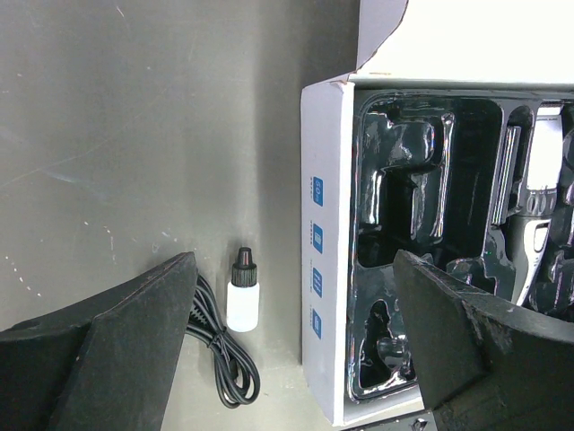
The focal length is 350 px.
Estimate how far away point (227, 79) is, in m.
0.201
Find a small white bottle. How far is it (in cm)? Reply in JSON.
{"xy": [243, 301], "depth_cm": 22.2}
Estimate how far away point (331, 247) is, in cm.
19.4
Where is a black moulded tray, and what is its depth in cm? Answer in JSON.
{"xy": [404, 216], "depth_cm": 24.1}
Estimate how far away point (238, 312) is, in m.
0.224
